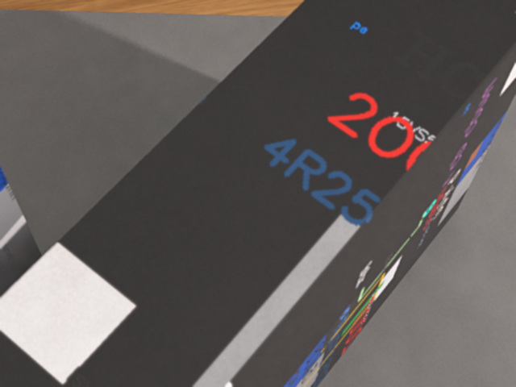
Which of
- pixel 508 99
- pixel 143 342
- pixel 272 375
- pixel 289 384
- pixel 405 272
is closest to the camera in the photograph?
pixel 143 342

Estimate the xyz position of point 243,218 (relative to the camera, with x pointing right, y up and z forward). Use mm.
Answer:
(-4, -7, 236)

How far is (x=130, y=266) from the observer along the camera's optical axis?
228 millimetres

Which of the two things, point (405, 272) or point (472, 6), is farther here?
point (405, 272)

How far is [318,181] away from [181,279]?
0.154ft

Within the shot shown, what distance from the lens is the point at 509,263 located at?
414mm

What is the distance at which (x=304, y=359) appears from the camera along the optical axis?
0.975 ft

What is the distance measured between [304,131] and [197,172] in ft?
0.107

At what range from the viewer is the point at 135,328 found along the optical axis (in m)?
0.221

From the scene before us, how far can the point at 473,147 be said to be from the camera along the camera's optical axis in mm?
332

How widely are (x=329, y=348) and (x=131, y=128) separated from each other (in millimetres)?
168

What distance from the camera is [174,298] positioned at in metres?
0.225

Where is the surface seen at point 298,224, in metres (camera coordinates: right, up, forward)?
(0.011, -0.008, 0.236)

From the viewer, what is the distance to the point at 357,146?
0.248 metres

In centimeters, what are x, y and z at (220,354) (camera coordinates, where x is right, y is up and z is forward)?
(-0.9, -4.0, 21.8)

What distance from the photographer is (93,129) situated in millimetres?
442

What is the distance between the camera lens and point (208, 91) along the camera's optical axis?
0.455 m

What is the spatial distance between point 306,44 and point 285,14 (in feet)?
3.396

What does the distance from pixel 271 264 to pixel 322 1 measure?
0.295ft

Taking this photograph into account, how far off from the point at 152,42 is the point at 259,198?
0.822ft

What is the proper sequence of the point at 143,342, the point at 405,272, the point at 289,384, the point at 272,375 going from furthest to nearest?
the point at 405,272 > the point at 289,384 > the point at 272,375 > the point at 143,342

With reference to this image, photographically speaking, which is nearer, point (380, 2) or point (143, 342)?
point (143, 342)

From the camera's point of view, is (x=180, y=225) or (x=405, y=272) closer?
(x=180, y=225)
